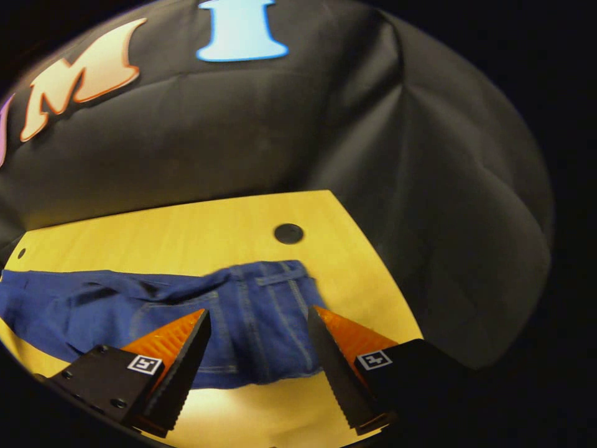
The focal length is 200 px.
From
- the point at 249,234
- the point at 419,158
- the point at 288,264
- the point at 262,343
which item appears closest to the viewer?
the point at 262,343

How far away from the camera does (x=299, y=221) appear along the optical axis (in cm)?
38.5

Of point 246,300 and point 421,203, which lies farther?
point 421,203

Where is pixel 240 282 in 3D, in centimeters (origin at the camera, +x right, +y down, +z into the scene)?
(-6.6, 7.8, 21.6)

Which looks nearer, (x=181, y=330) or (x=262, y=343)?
(x=181, y=330)

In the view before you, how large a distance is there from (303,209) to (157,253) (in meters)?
0.30

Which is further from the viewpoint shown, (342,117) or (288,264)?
(342,117)

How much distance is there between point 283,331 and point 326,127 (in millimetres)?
449

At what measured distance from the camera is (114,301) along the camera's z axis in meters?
0.16

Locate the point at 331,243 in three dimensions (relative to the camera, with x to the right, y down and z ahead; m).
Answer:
(0.057, 0.038, 0.341)

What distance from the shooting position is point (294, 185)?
491mm

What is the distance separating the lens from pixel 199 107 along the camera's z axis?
0.27 metres

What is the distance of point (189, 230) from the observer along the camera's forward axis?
0.33 meters

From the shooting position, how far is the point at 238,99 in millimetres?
287

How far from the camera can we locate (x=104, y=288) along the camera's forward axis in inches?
6.26

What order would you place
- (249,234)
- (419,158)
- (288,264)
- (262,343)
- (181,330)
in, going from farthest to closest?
(419,158)
(249,234)
(288,264)
(262,343)
(181,330)

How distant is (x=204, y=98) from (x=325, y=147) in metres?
0.30

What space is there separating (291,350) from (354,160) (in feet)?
1.58

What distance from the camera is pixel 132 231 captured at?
0.31 meters

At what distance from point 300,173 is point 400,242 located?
424mm

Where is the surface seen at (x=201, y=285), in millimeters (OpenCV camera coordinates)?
(-107, 79, 196)

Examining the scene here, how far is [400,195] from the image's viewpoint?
1.876 ft

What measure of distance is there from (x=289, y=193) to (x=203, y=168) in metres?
0.21
